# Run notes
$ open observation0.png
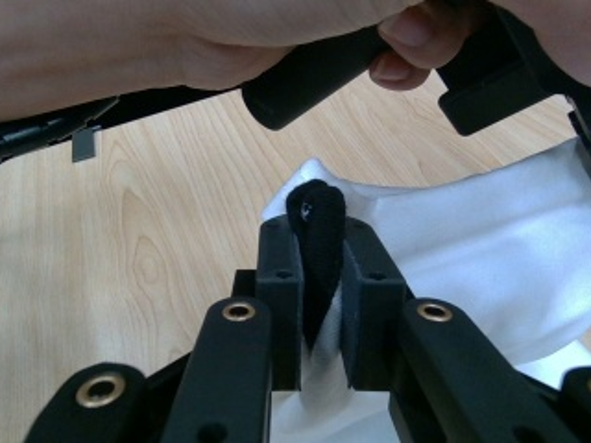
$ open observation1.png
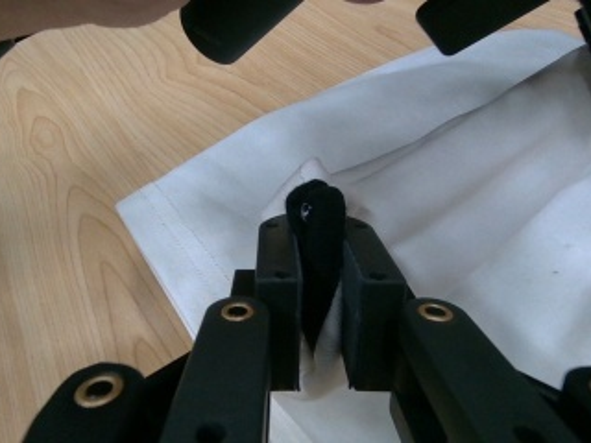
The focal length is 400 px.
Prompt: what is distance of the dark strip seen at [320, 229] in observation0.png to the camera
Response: ~3.6 inches.

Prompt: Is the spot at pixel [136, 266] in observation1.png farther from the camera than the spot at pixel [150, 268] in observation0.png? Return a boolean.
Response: False

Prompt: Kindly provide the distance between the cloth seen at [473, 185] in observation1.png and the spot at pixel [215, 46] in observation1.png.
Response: ~4.0 inches.

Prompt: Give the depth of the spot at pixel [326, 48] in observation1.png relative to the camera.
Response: ~10.7 inches.

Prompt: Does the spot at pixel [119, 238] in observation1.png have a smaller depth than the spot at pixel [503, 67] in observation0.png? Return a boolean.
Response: False

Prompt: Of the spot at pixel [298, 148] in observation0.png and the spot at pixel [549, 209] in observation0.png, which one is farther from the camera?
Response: The spot at pixel [298, 148] in observation0.png.

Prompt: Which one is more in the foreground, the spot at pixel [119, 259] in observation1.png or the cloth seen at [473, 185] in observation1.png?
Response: The cloth seen at [473, 185] in observation1.png.

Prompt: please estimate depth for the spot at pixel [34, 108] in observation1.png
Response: ~11.7 inches.

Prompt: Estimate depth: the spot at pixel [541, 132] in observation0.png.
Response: ~13.8 inches.

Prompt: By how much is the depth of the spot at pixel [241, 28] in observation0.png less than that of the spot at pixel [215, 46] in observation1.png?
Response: 1.2 inches.

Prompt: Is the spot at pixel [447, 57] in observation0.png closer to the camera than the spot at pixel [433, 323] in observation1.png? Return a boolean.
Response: False

